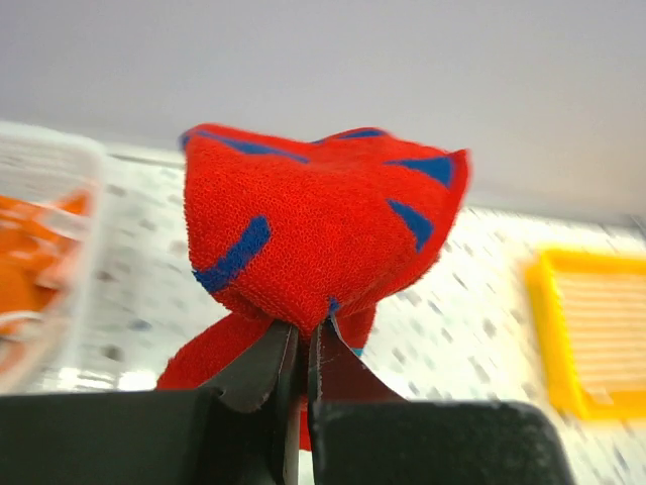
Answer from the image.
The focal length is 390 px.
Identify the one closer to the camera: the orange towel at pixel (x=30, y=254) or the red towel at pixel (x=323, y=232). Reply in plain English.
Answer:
Looking at the orange towel at pixel (x=30, y=254) and the red towel at pixel (x=323, y=232), what sits nearer the lens is the red towel.
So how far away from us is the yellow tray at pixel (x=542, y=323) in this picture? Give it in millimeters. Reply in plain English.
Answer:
From the look of it, the yellow tray at pixel (x=542, y=323) is 584 mm from the camera.
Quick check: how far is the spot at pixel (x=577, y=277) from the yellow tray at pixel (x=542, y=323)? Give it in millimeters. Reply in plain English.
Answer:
A string stretched from the spot at pixel (x=577, y=277) to the yellow tray at pixel (x=542, y=323) would measure 133 mm.
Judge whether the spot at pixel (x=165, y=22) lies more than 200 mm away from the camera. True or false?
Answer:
True.
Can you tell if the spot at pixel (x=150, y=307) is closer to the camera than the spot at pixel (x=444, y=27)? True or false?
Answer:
False.
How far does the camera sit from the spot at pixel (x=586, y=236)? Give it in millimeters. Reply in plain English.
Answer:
The distance from the camera to the spot at pixel (x=586, y=236) is 712 mm.
